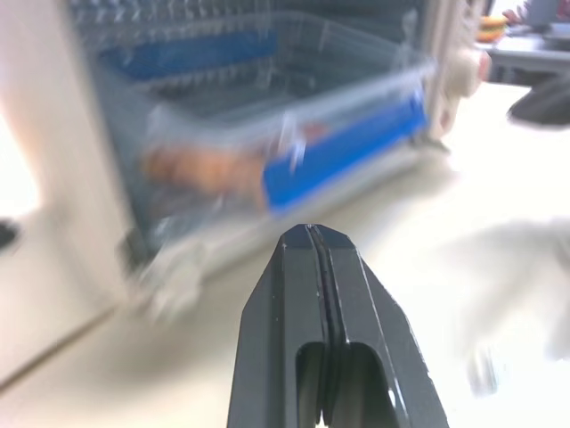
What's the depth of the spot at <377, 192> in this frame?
Seen from the camera, the spot at <377, 192> lies at a depth of 26.7 centimetres.
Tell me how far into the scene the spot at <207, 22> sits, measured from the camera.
Measured from the camera, the spot at <207, 22> is 30.2 centimetres away.
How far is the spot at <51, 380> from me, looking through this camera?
The camera sees the spot at <51, 380> at a depth of 14.7 centimetres.
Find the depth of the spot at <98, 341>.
The estimated depth of the spot at <98, 341> from the camera is 16.2 centimetres.
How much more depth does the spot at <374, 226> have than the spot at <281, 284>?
The depth of the spot at <374, 226> exceeds that of the spot at <281, 284> by 16.3 centimetres.
